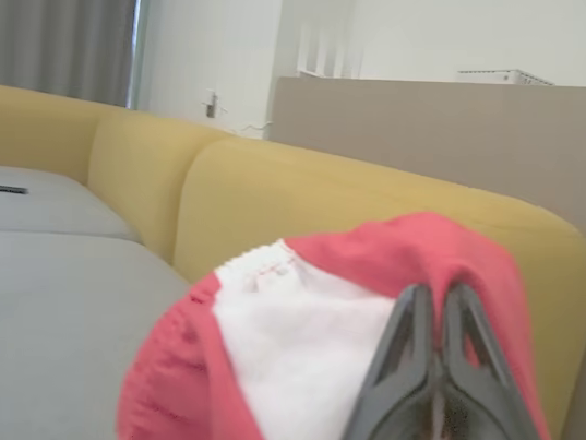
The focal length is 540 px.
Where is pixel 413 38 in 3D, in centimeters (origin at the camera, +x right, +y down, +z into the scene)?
(37.6, -57.5, 168.2)

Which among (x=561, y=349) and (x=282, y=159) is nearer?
(x=561, y=349)

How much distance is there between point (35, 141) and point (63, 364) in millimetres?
2105

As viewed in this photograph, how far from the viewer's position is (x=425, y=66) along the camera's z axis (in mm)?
1616

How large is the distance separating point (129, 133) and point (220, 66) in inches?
17.89

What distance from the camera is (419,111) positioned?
121.8 cm

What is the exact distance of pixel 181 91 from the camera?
8.907 ft

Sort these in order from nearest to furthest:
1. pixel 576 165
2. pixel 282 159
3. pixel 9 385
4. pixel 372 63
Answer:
pixel 9 385 → pixel 576 165 → pixel 282 159 → pixel 372 63

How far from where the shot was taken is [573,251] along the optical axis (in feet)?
2.295

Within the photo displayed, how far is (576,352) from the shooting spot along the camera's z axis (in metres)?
0.731

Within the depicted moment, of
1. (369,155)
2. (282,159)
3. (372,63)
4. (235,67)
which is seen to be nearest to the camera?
(282,159)

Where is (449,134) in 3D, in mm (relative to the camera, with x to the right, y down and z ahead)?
(332, -186, 1124)

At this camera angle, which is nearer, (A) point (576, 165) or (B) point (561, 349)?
(B) point (561, 349)

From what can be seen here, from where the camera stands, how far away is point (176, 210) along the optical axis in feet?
5.428

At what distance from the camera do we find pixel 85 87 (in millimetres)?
3565

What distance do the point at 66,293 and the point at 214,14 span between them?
170.2 centimetres

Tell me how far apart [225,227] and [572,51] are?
90.5 centimetres

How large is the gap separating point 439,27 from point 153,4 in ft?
7.044

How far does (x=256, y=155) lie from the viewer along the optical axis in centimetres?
131.0

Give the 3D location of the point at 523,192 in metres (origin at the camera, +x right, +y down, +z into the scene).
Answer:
(0.421, -0.054, 0.929)

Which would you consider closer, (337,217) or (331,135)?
(337,217)

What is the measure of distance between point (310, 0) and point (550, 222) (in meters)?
1.431

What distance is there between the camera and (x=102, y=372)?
73.4cm
